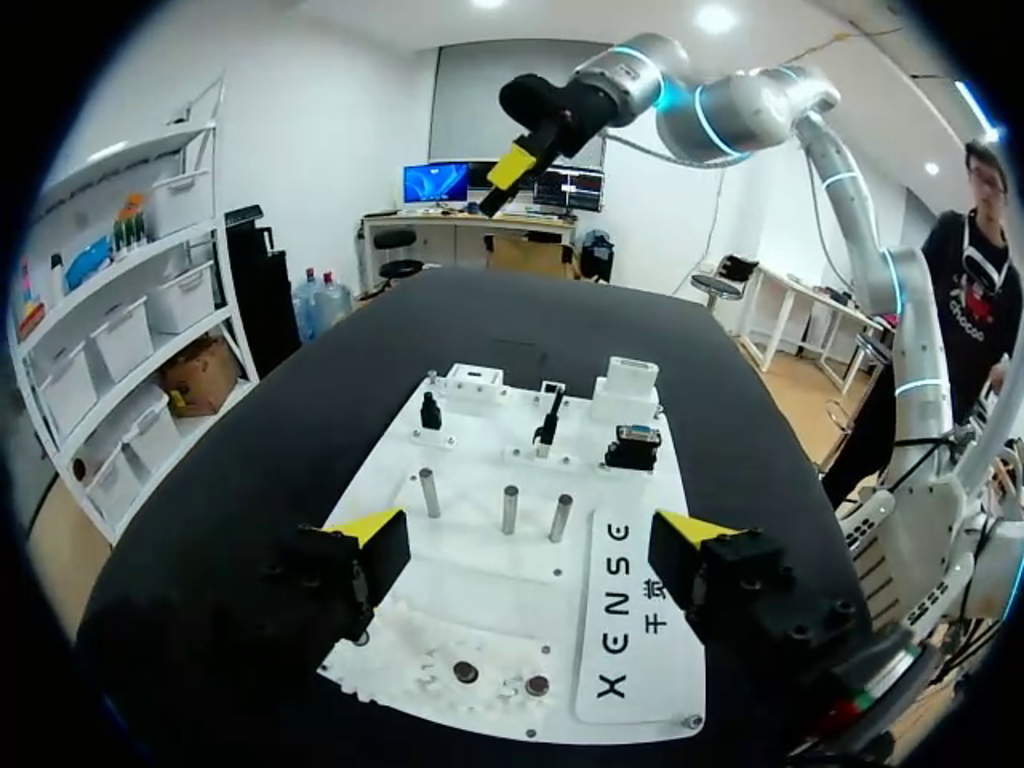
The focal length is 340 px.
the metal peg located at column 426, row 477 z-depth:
18 cm
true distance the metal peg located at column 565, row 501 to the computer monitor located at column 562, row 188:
294 cm
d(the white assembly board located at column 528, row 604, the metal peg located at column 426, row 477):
9 cm
